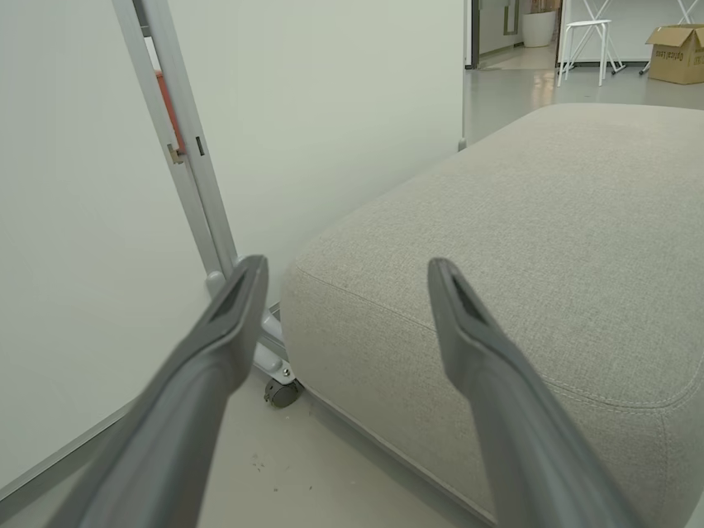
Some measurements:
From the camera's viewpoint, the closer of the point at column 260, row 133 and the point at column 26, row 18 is the point at column 26, row 18.
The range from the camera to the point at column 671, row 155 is 0.730 m.
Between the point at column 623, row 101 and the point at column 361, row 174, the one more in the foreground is the point at column 361, row 174.
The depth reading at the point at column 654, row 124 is 0.882 m.
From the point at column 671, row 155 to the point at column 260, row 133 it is 0.770 m.
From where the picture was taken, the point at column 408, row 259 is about 0.549 m away.
